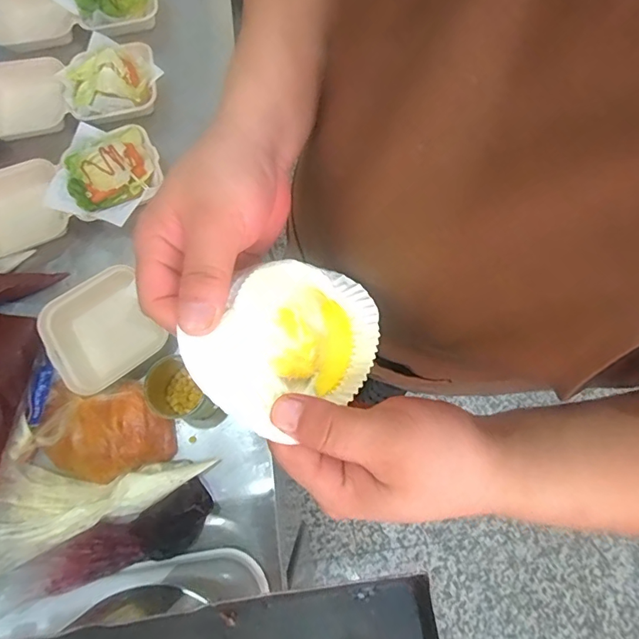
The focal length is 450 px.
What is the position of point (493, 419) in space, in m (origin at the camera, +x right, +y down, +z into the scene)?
(0.107, 0.060, 0.290)

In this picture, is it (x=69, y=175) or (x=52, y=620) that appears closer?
(x=52, y=620)

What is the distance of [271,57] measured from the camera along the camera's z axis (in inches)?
10.90

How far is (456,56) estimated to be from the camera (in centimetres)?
19.3

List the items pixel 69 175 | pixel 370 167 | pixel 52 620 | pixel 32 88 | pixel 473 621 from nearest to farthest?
pixel 370 167 < pixel 52 620 < pixel 69 175 < pixel 32 88 < pixel 473 621

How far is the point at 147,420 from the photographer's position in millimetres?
604

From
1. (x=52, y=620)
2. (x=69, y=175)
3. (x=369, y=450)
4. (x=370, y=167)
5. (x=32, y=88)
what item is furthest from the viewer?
(x=32, y=88)

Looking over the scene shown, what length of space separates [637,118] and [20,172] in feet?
2.73

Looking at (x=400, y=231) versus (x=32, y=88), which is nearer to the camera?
(x=400, y=231)

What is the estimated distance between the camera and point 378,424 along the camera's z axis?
238 mm

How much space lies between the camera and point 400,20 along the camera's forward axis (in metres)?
0.21

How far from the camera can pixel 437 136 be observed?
0.720 feet

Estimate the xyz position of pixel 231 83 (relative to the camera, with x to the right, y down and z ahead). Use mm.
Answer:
(-57, -153, 276)

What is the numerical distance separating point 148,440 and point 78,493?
0.345ft

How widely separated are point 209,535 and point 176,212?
512 millimetres

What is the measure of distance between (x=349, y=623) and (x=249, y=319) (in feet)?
0.84

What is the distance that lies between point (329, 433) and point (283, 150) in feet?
0.58

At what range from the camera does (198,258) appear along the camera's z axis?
24.0 cm

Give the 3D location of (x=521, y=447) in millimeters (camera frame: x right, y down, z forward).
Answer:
(112, 69, 262)

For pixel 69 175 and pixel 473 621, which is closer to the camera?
pixel 69 175

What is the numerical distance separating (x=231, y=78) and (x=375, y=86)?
0.10m

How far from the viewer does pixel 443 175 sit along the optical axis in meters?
0.23

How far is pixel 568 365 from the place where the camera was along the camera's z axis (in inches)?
9.09
